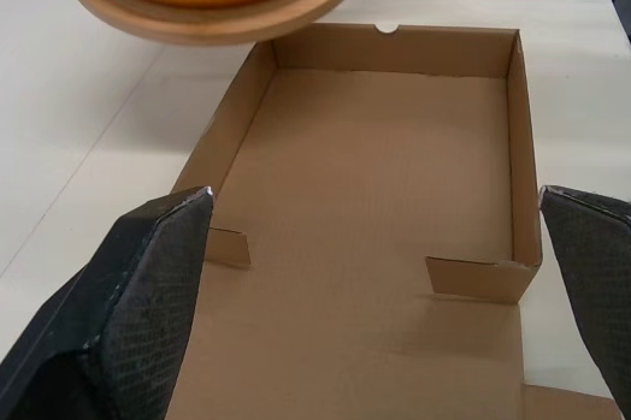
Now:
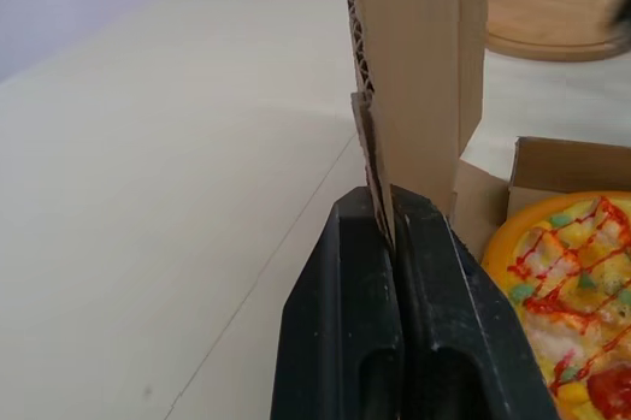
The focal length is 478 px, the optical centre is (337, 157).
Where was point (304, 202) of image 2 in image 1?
[31, 234]
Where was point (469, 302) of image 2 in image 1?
on the gripper
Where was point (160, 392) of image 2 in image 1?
out of view
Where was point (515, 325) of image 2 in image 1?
on the gripper
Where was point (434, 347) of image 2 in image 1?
on the gripper
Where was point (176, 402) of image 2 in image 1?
out of view
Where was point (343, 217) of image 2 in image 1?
on the gripper
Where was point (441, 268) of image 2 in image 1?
on the gripper
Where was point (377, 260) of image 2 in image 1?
on the gripper
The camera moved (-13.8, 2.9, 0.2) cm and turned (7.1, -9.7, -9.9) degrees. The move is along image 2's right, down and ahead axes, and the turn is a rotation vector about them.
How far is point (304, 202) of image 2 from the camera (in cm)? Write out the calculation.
In image 1: (31, 234)
Lens distortion: small
Corrected for the turn = (31, 234) rotated by (-7.1, 9.7, 9.9) degrees = (117, 242)
Disparity in x = 117 - 304 = -187 px
Pixels from centre = 117 - 337 = -220 px
Depth = (focal length × move right - pixels from centre × move ahead) / disparity = (478 × (-13.8) - (-220) × 0.2) / (-187) = (-6596.4 - (-44)) / (-187) = -6552.4 / (-187) = 35.0 cm
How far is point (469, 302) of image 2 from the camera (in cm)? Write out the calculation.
In image 1: it moves with the camera, so can't triangulate
Depth ≈ 6.2 cm
